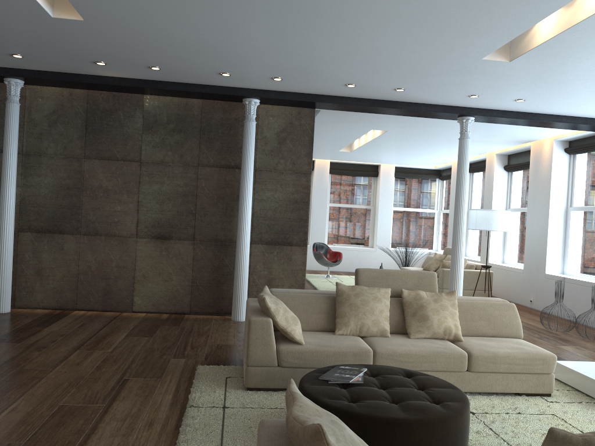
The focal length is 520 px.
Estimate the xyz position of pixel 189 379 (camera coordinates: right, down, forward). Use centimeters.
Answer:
(-89, 129, 424)

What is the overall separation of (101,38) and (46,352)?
302cm

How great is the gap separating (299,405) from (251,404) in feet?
6.79

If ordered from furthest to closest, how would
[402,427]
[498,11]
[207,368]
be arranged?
[207,368]
[498,11]
[402,427]

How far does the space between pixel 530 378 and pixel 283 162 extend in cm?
410

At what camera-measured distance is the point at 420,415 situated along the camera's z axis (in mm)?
2767

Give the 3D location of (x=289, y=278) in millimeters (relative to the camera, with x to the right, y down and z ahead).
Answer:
(-116, 762, 7079)

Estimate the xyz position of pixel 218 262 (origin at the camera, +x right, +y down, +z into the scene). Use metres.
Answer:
(-1.06, 0.54, 6.96)

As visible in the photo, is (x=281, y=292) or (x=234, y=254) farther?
(x=234, y=254)

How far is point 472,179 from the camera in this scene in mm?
12786

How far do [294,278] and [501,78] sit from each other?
3.57 metres

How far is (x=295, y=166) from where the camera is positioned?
7067 mm

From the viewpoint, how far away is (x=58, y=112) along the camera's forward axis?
670 centimetres

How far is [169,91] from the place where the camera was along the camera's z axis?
653cm

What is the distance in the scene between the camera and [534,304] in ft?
30.2

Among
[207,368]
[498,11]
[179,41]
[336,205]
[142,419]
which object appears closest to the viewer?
[142,419]

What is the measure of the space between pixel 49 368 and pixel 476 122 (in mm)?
6550

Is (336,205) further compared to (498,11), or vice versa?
(336,205)

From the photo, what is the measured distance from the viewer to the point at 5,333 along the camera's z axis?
5389mm

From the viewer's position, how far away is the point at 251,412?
11.7 feet

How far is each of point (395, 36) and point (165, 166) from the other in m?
3.65

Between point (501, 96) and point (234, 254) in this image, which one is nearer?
point (501, 96)

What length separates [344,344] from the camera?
13.6 ft
